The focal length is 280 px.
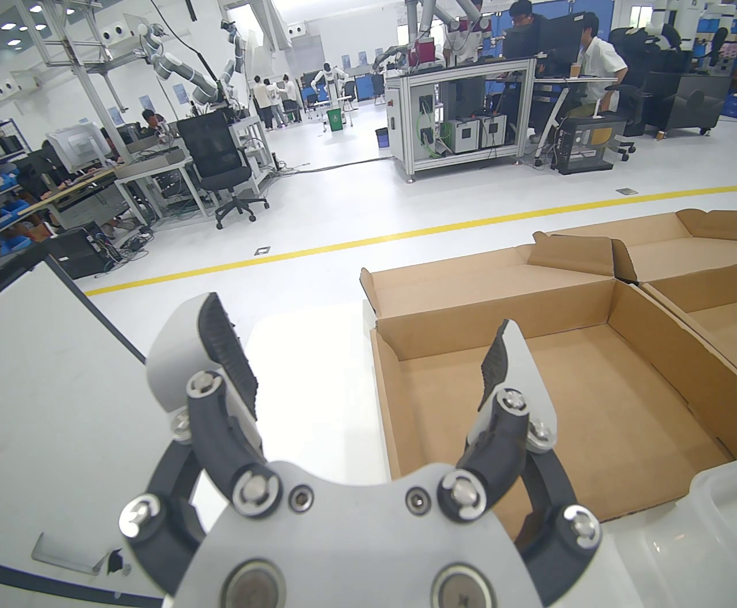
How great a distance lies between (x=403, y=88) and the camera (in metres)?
2.447

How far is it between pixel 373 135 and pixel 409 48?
2.113 m

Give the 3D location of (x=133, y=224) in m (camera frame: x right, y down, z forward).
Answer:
(-2.874, -1.069, 3.387)

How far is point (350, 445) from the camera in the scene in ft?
1.002

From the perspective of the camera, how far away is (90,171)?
313.8 cm

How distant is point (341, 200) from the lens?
2879 mm

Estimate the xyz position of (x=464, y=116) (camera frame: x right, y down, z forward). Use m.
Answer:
(1.154, -2.069, 2.878)

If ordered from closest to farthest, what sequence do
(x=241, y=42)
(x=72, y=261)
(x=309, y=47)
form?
(x=72, y=261) → (x=241, y=42) → (x=309, y=47)

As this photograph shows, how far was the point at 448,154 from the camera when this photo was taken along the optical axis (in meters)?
2.920

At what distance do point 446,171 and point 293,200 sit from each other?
1.736 metres

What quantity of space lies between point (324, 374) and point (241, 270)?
199.3 cm

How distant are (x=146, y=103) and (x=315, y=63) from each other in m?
3.343

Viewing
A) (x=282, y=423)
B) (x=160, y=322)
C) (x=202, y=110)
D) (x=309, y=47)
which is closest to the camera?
(x=282, y=423)

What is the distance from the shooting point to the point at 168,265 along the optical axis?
2503 mm

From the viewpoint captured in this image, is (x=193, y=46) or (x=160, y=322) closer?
(x=160, y=322)

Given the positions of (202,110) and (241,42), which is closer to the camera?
(202,110)

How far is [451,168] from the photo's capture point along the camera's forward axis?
2992mm

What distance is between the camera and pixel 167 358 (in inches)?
3.31

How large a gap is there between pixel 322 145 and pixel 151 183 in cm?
277.7

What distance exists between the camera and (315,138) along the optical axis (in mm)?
5189

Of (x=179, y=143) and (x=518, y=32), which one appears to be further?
(x=179, y=143)

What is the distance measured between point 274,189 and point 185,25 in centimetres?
233.2

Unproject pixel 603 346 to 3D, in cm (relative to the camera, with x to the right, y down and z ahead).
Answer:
(30.8, 4.8, 33.0)
